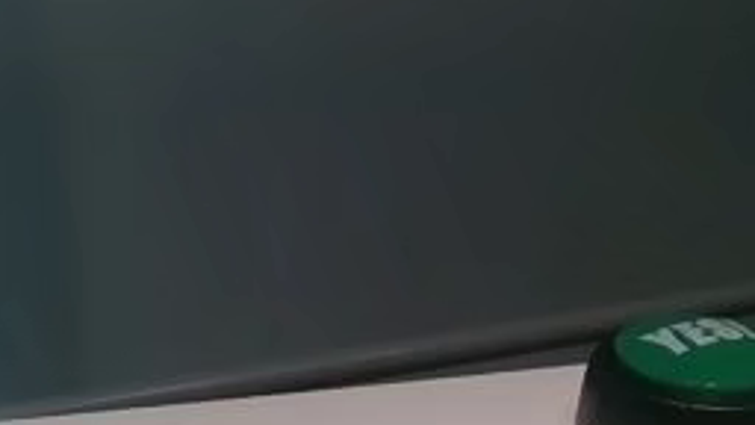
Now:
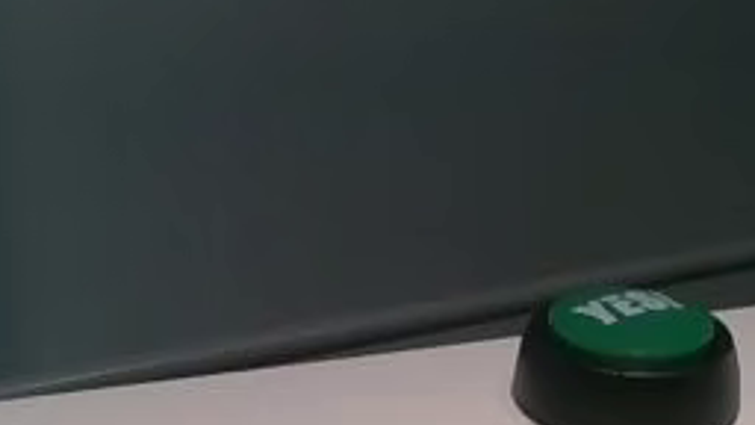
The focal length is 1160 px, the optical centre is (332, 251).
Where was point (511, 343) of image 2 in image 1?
[577, 371]
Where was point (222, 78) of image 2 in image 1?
[293, 95]
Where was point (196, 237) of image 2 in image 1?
[264, 255]
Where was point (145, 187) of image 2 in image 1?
[214, 204]
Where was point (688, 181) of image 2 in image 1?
out of view
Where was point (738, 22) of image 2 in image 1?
out of view
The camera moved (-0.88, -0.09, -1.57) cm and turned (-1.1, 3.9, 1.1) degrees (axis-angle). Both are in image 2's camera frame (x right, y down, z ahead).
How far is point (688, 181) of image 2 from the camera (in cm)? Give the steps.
In image 1: out of view, so can't triangulate
Depth ~ 118.2 cm
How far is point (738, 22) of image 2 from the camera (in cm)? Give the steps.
In image 1: out of view, so can't triangulate
Depth ~ 114.1 cm
